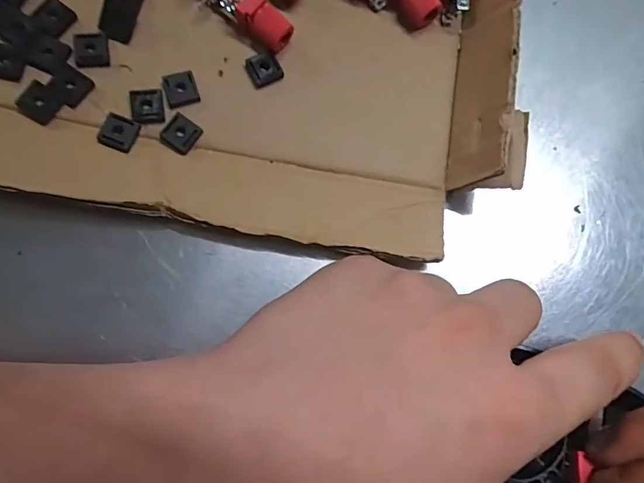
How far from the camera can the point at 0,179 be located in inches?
6.57

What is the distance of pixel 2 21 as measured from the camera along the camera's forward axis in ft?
0.598

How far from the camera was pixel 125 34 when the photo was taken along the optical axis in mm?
192

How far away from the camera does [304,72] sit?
0.199m

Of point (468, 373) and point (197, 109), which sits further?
point (197, 109)

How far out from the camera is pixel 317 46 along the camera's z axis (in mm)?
203

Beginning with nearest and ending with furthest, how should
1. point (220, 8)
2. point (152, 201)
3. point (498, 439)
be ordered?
1. point (498, 439)
2. point (152, 201)
3. point (220, 8)

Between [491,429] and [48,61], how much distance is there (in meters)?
0.210

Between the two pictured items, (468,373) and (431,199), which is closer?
(468,373)

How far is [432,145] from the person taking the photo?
0.202m

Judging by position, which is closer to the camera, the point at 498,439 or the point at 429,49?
the point at 498,439

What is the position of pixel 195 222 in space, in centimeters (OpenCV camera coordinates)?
(-5.1, -0.8, 18.0)

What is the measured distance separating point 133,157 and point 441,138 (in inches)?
5.28

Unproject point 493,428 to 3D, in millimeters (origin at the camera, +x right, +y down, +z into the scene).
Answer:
(44, 48, 115)

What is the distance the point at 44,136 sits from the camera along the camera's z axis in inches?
7.11

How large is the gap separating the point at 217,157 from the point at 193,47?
5.1cm

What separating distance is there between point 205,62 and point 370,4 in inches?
3.22

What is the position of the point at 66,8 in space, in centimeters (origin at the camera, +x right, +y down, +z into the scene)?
(-10.8, -9.9, 19.0)

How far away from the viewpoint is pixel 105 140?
0.597ft

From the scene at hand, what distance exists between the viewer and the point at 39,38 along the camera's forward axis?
18.4 centimetres

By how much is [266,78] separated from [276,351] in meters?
0.125

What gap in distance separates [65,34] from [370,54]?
13.0 cm

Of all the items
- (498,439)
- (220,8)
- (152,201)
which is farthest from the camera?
(220,8)
